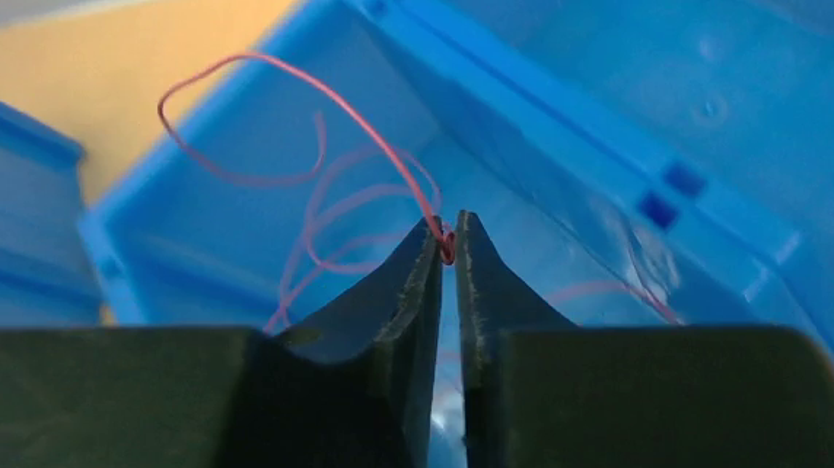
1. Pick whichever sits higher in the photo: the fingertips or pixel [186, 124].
pixel [186, 124]
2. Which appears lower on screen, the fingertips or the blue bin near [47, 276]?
the blue bin near [47, 276]
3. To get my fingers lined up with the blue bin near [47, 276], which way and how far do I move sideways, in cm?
23.9 cm left
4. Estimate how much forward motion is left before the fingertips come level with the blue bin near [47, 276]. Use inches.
approx. 3.0 in
